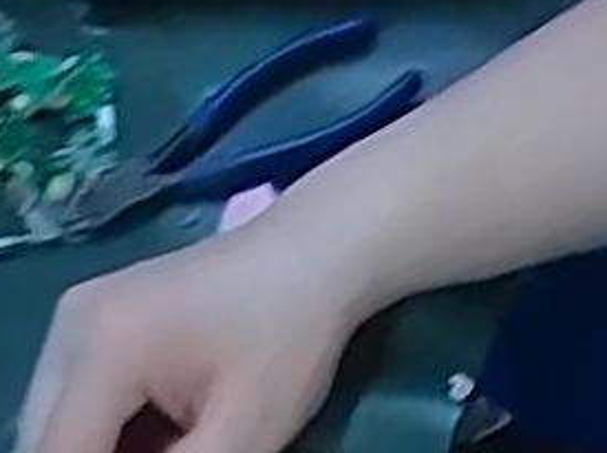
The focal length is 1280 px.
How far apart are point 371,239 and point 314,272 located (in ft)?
0.074

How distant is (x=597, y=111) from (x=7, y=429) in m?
0.225

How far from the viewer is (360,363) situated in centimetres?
42.9

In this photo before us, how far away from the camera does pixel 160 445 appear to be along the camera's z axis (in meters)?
0.373

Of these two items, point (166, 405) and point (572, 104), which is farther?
point (572, 104)

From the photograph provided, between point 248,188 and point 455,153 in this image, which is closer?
point 455,153

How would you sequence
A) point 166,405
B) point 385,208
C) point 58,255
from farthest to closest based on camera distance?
1. point 58,255
2. point 385,208
3. point 166,405

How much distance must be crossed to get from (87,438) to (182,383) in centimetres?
3.2

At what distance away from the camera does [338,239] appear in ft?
1.321

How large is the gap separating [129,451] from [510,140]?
0.163 metres

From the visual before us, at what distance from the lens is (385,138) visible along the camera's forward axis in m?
0.447

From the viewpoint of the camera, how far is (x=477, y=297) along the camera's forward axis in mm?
450

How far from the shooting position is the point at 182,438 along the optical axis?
1.225ft

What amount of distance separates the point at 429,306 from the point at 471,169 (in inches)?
2.01

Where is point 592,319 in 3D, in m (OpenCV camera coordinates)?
(0.116, 0.037, 0.518)

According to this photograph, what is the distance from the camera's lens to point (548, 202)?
1.419ft

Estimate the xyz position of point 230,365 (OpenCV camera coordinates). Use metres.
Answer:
(-0.022, 0.041, 0.378)

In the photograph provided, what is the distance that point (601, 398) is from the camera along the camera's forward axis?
526 mm

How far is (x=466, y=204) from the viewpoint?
418 millimetres

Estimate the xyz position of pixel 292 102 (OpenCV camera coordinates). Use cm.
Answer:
(-0.4, -4.8, 50.8)

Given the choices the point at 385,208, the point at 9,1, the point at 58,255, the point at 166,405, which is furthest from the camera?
the point at 9,1

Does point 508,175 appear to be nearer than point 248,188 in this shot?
Yes

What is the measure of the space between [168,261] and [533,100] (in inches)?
5.33
